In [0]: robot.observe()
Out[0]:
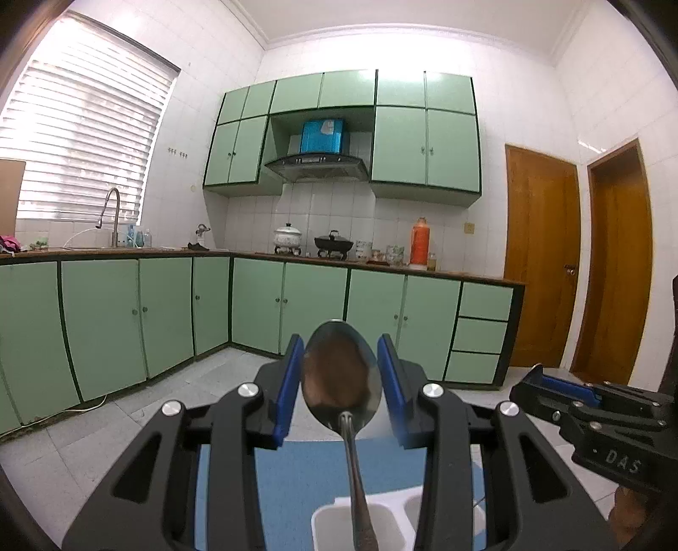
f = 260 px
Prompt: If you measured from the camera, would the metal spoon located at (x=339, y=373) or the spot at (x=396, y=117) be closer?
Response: The metal spoon located at (x=339, y=373)

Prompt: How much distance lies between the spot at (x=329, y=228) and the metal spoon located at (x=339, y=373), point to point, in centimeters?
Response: 224 centimetres

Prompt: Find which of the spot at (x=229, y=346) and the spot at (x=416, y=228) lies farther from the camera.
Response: The spot at (x=229, y=346)

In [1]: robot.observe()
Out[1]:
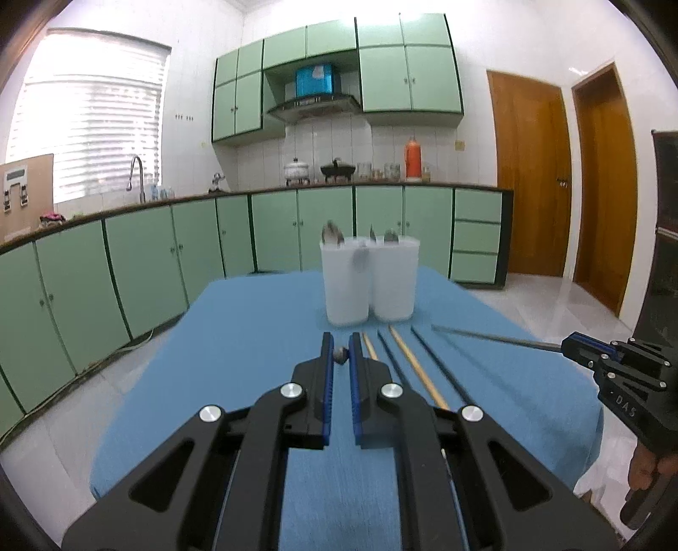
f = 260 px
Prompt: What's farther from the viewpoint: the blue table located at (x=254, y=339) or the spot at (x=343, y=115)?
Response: The spot at (x=343, y=115)

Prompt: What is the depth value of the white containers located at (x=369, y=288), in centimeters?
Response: 40 centimetres

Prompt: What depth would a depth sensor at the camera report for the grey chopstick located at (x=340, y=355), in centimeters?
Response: 12 centimetres

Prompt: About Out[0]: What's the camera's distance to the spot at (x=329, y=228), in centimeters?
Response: 229 centimetres

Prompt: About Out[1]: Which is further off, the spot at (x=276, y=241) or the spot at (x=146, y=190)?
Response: The spot at (x=276, y=241)

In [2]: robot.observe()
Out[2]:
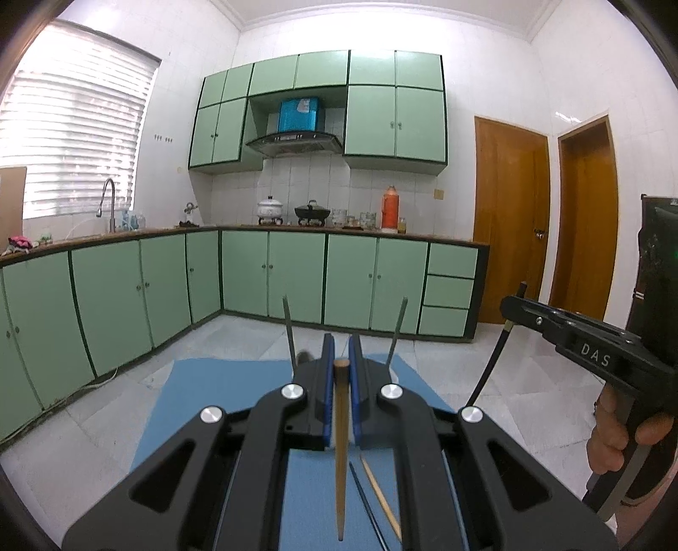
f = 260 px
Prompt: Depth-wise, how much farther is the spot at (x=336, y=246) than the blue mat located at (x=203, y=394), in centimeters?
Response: 144 centimetres

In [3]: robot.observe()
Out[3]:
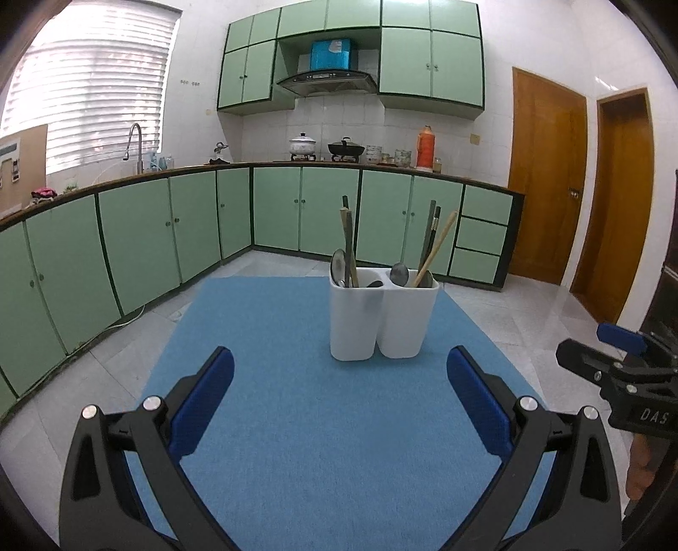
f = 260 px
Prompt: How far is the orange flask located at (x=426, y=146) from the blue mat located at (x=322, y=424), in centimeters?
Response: 183 centimetres

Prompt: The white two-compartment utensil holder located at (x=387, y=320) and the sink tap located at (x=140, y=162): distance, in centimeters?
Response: 192 centimetres

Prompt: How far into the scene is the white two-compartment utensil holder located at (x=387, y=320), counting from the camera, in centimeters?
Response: 36 centimetres

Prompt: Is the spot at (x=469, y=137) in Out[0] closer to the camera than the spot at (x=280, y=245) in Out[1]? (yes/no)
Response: Yes

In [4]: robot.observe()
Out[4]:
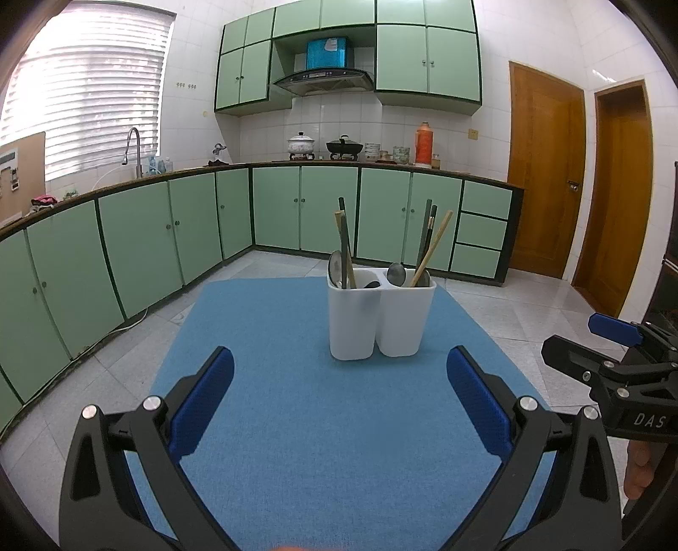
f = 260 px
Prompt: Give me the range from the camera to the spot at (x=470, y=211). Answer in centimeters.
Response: 162 centimetres

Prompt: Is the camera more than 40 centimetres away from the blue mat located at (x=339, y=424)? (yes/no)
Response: No

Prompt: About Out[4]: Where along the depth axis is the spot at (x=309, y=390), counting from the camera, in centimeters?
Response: 32 centimetres

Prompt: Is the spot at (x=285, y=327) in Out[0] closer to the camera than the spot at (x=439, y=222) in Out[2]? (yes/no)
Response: Yes

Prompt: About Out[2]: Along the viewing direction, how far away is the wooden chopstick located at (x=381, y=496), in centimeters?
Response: 25 centimetres

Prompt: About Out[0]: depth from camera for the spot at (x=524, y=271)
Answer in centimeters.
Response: 189 centimetres

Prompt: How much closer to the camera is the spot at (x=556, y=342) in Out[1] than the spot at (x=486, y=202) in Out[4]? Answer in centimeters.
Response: 51 centimetres

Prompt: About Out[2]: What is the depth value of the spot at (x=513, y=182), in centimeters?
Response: 201 centimetres

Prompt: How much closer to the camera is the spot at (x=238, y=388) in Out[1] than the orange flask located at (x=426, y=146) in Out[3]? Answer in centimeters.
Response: 134 centimetres

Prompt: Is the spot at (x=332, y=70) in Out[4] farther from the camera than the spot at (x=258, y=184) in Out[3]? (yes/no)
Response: No

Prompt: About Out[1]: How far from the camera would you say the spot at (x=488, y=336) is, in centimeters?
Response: 33 centimetres

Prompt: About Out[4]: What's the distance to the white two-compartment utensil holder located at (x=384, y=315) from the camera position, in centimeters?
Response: 36 centimetres

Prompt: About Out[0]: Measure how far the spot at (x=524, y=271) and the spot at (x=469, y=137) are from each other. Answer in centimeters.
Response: 123 centimetres

